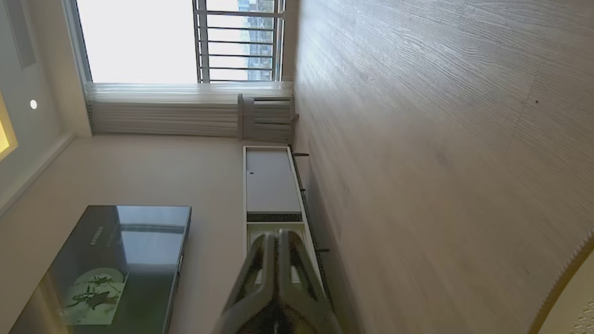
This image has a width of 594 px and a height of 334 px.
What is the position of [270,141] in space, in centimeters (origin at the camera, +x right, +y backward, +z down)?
(-25.0, -359.5, -23.6)

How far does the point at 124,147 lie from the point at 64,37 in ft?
3.85

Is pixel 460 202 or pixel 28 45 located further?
pixel 28 45

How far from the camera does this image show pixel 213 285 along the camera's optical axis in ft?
6.67

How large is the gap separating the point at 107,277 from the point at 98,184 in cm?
116.7

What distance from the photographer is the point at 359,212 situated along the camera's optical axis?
1730 mm

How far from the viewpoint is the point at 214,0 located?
365.6 cm

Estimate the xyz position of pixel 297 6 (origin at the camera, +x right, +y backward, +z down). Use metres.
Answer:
(-0.004, -3.516, -1.443)

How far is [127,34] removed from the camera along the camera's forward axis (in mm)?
3737

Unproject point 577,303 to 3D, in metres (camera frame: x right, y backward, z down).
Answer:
(0.299, -0.417, 0.146)

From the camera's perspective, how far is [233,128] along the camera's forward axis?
3.64 meters

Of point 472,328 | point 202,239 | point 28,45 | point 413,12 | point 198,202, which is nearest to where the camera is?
point 472,328

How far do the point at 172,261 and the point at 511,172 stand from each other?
5.893 feet

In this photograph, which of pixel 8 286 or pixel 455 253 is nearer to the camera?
pixel 455 253

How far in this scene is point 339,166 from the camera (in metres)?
2.06

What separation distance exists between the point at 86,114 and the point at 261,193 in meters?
2.50

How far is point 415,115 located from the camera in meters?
1.16

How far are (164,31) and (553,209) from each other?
3.81m

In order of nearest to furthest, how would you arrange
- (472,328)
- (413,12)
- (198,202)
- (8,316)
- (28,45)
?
(472,328)
(413,12)
(8,316)
(198,202)
(28,45)

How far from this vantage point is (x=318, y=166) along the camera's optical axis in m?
2.65

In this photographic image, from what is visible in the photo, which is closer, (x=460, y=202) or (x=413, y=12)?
(x=460, y=202)

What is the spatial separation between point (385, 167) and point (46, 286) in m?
1.80

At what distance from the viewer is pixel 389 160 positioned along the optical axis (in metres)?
1.37
